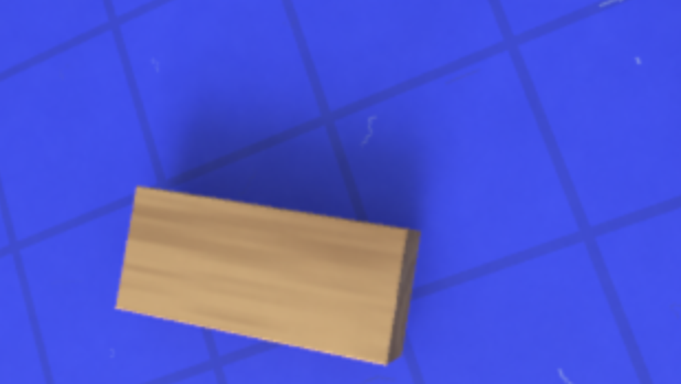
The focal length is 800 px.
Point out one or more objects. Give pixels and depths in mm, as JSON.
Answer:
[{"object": "block", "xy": [269, 272], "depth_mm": 182}]

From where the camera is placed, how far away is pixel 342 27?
7.91 inches

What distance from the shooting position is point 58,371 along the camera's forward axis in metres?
0.21

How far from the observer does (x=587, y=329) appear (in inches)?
7.08

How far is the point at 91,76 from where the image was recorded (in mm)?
219

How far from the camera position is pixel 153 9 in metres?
0.22

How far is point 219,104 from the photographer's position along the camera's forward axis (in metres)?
0.21
